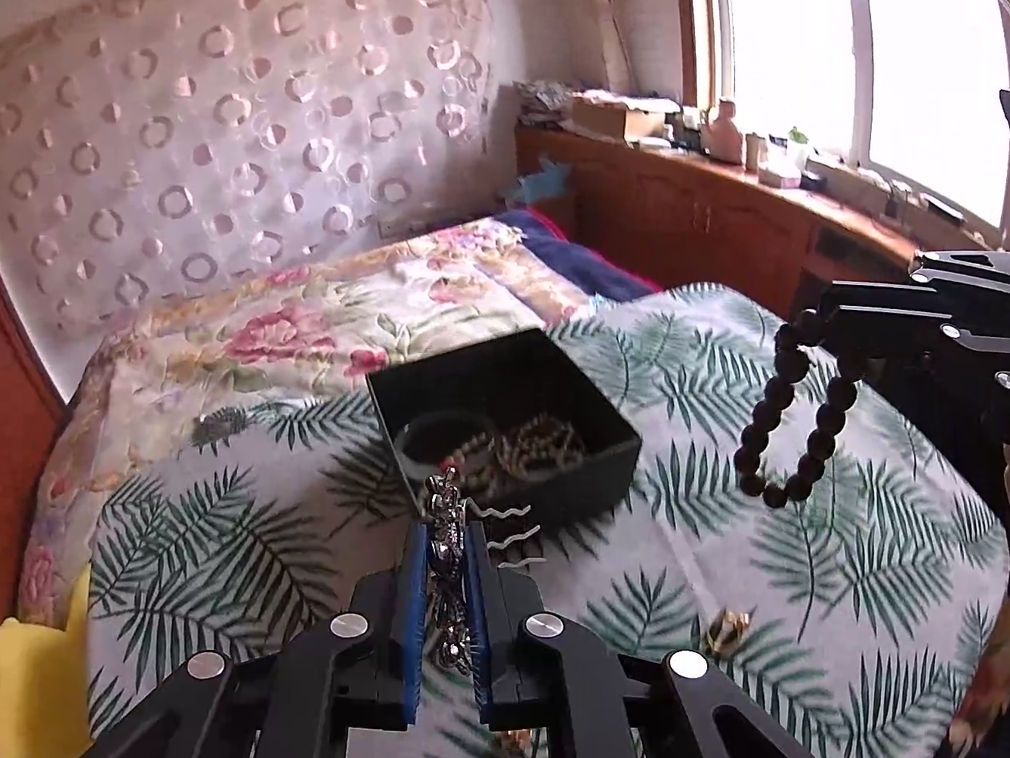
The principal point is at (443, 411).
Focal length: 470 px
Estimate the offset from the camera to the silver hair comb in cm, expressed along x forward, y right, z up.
(13.1, 0.0, -2.6)
